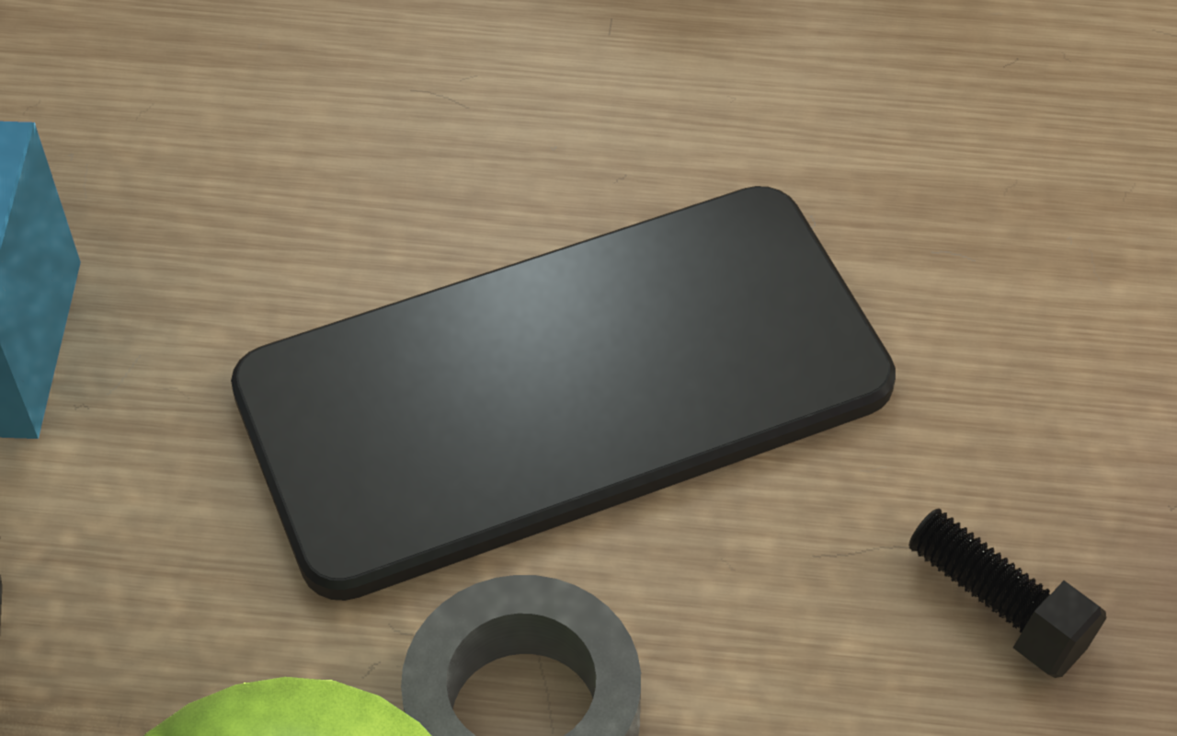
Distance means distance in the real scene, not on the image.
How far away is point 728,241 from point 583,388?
58 millimetres

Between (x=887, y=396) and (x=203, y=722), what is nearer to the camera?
(x=203, y=722)

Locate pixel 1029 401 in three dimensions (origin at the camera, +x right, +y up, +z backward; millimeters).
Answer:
(108, -8, -506)

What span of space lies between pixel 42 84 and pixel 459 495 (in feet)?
0.600

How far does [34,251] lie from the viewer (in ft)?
1.615

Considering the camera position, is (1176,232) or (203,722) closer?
(203,722)

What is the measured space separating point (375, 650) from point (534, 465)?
57 millimetres

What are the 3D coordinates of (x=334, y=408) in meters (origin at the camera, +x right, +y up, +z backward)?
(-0.061, -0.010, -0.496)

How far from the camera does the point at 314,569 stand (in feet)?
1.545

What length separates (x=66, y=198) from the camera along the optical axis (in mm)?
545

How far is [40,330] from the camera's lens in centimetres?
50.0

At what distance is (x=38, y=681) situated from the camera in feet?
1.522

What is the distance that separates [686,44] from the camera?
0.576 meters

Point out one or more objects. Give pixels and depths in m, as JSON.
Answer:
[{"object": "phone", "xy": [554, 389], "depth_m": 0.499}]

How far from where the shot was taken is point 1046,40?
0.577 metres

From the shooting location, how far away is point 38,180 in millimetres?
493

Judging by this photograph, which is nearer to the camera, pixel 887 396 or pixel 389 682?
pixel 389 682

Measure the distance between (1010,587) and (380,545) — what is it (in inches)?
5.60
